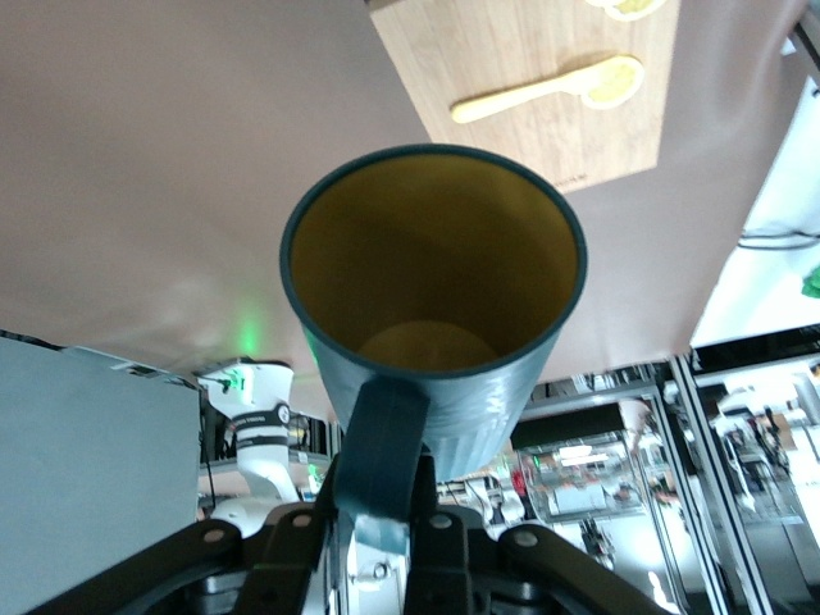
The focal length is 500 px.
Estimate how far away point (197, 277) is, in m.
0.750
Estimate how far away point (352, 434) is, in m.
0.119
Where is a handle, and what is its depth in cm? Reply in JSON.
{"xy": [377, 467], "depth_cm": 11.5}
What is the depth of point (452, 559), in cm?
10.0
